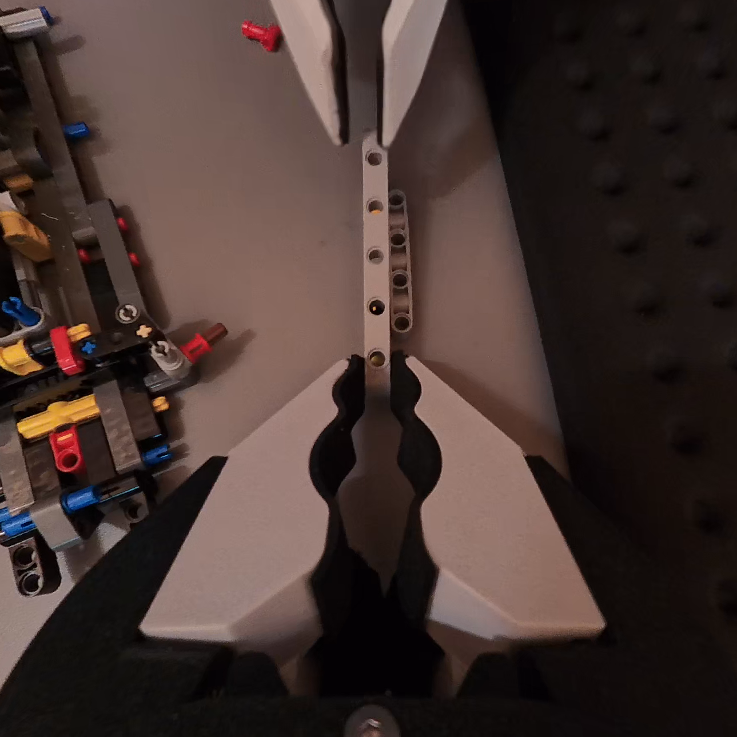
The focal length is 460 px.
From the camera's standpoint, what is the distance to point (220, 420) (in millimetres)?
156

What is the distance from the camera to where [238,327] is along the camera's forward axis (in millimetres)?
168

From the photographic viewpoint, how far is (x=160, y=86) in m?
0.205

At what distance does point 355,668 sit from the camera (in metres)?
0.127

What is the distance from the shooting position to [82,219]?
0.175 meters

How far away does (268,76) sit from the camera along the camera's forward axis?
0.205m

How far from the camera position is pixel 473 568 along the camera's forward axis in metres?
0.069

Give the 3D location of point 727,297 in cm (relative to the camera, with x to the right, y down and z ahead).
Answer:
(11.1, -2.0, 14.2)

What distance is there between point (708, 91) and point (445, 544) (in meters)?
0.188

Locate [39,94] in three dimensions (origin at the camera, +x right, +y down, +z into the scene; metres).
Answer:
(-0.127, -0.104, 0.195)

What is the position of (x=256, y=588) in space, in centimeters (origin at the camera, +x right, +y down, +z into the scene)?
(-1.7, 3.4, 6.6)

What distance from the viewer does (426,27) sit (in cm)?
13.4

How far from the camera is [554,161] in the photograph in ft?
0.538

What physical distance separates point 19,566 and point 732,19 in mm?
298

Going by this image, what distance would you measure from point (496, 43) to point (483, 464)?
175mm
